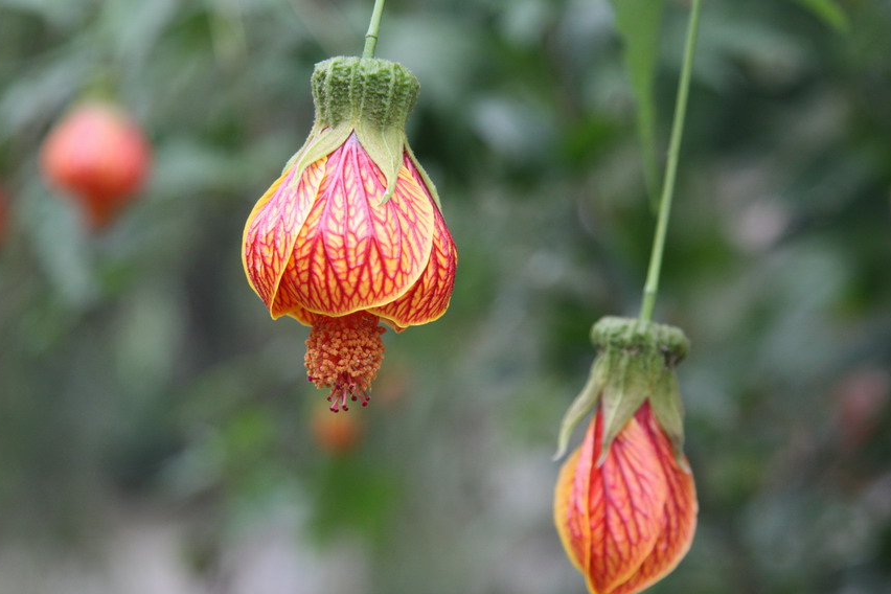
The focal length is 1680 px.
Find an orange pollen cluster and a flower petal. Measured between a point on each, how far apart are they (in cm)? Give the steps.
Orange pollen cluster: pixel (344, 356), depth ≈ 24.9 cm
Flower petal: pixel (670, 513), depth ≈ 26.4 cm
Difference across the image ≈ 5.6 cm
Depth difference = 26.4 - 24.9 = 1.5 cm
Total distance = sqrt(difference across the image^2 + depth difference^2) = sqrt(5.6^2 + 1.5^2) = 5.8 cm
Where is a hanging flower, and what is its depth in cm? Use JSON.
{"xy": [351, 227], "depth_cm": 23.9}
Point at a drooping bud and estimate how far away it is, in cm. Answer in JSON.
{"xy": [627, 474], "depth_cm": 26.8}
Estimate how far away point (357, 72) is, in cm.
26.0
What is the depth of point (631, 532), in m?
0.26
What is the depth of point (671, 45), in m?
0.42
